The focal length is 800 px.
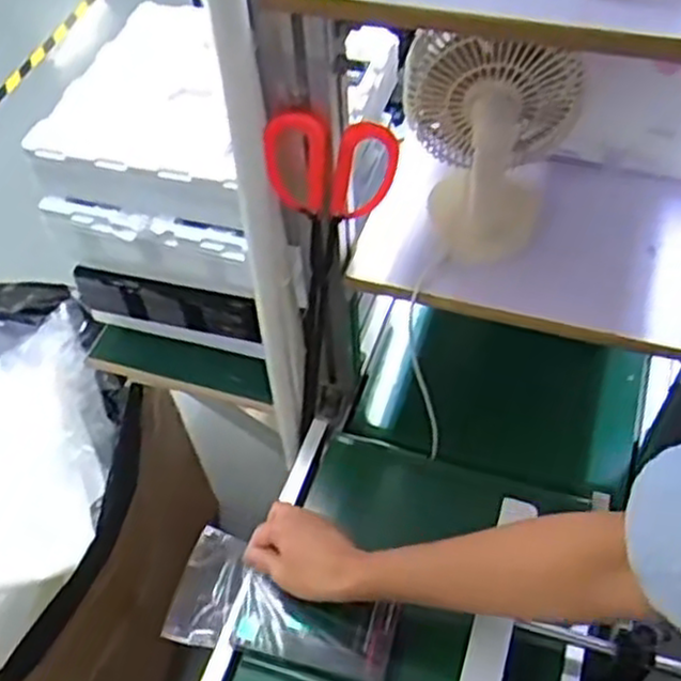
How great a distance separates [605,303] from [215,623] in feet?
1.57

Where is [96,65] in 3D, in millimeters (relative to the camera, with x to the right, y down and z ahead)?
(-259, -291, 844)

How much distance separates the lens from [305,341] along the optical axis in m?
0.82

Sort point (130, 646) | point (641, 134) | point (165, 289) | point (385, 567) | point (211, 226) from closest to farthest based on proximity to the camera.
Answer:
point (385, 567) → point (641, 134) → point (211, 226) → point (165, 289) → point (130, 646)

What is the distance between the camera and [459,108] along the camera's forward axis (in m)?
0.65

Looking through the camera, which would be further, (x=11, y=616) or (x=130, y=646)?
(x=130, y=646)

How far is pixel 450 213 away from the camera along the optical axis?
717 mm

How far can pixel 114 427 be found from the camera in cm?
112.6

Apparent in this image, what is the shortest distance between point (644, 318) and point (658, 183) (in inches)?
5.31

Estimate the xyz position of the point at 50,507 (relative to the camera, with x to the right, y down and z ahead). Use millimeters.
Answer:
(-374, 215, 1020)

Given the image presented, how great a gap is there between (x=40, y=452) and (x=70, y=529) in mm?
122

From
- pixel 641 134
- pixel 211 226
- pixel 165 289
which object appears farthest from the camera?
pixel 165 289

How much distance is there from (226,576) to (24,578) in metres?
0.37

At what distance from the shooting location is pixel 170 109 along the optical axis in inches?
32.35

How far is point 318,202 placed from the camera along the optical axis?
0.65 meters

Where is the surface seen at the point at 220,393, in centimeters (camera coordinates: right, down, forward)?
(-14.2, 6.3, 93.9)

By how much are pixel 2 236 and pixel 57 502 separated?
1.43m

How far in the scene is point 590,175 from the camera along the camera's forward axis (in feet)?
2.50

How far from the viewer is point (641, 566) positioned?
48.2 cm

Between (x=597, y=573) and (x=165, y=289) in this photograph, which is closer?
(x=597, y=573)

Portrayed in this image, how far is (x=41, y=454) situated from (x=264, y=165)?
635 mm

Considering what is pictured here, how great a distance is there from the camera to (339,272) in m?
0.75

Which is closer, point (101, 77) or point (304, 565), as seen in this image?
point (304, 565)
